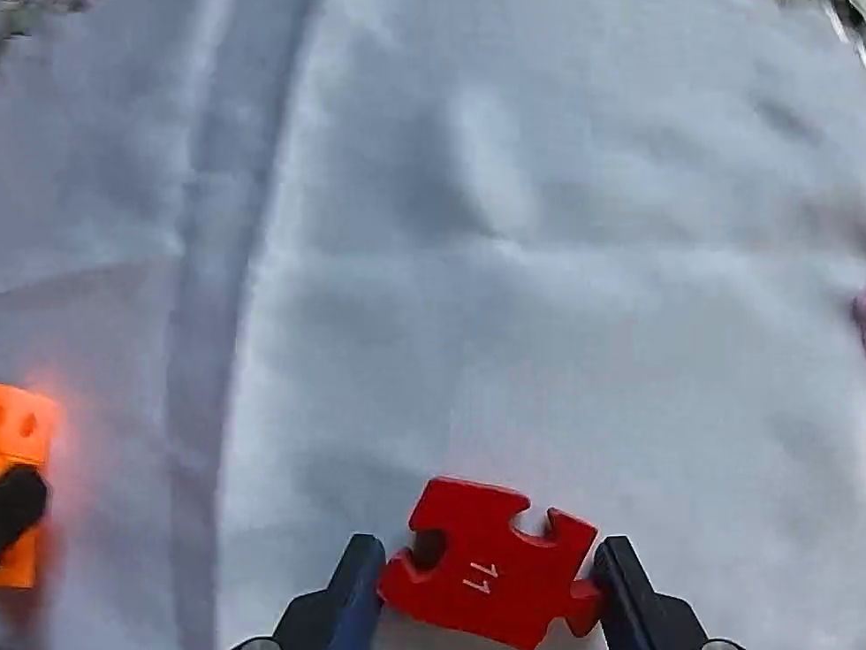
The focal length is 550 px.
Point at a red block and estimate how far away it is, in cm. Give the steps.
Location: (498, 583)
Endpoints: (478, 635), (520, 493)
Apparent span = sqrt((520 - 478)**2 + (635 - 493)**2) = 148 px
Actual span ~ 3.1 cm
Distance = focal length * actual span / apparent span = 550 * 3.1 / 148 = 11.5 cm
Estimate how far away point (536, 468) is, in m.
0.126
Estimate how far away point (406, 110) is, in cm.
13.5
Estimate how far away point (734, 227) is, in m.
0.130
